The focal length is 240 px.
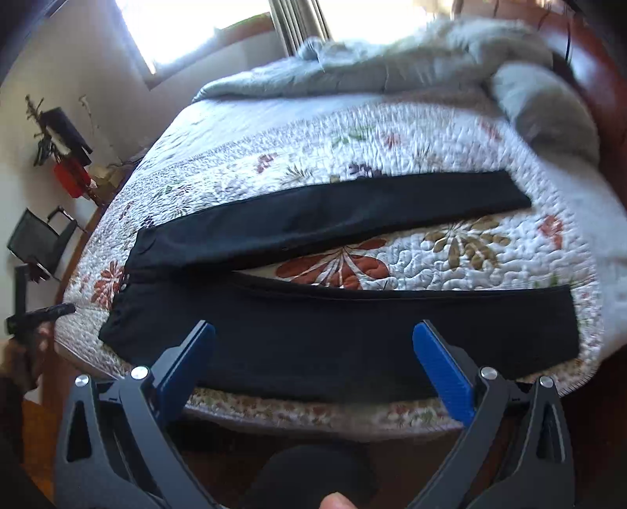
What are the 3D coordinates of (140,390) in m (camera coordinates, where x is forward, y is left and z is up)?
(0.056, 0.060, -0.046)

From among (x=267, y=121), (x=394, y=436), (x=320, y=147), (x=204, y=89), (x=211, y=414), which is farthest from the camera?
(x=204, y=89)

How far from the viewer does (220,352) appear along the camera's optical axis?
300mm

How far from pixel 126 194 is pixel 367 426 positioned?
3.613 ft

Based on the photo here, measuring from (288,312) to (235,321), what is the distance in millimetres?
81

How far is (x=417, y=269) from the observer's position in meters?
0.296

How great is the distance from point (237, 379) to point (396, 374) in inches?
7.83

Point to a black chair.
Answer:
(38,239)

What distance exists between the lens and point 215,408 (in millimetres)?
262

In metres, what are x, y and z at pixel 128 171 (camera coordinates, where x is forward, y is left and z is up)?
(1.958, 2.090, 0.951)

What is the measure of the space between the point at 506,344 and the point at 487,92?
27.06 inches

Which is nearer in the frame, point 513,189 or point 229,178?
point 513,189

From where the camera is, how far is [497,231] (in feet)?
0.940

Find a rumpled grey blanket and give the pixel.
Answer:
(431, 62)

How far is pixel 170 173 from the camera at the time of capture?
0.721 metres

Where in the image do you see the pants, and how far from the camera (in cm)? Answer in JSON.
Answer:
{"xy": [352, 336], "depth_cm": 27.4}

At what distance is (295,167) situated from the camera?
499mm

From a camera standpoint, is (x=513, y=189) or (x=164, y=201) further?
(x=164, y=201)

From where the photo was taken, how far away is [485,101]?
45.5cm

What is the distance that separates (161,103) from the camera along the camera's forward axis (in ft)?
5.379
